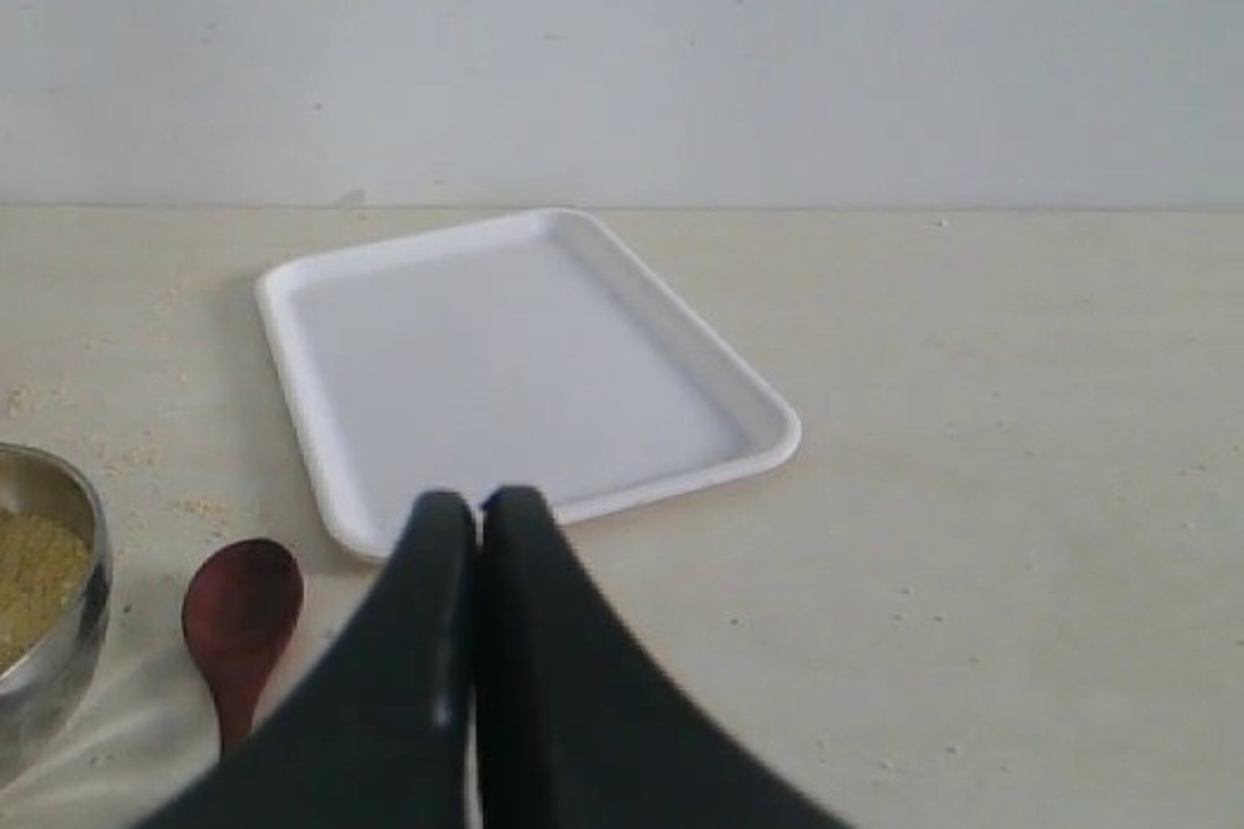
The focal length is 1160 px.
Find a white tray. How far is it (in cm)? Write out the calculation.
Pixel: (481, 356)
Edges: (292, 419), (714, 333)
Span in pixels = √((714 − 292)² + (419 − 333)²) = 431 px
Real span ≈ 19.7 cm
Distance from the camera = focal length × real span ÷ span in pixels = 1160 × 19.7 ÷ 431 = 53.0 cm
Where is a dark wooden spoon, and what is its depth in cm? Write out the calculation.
Pixel: (241, 606)
Edges: (182, 619), (277, 660)
Span in pixels = √((277 − 182)² + (660 − 619)²) = 103 px
Real span ≈ 3.7 cm
Distance from the camera = focal length × real span ÷ span in pixels = 1160 × 3.7 ÷ 103 = 41.7 cm
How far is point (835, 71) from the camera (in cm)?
63.3
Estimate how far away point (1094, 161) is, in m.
0.639
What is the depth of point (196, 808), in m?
0.065
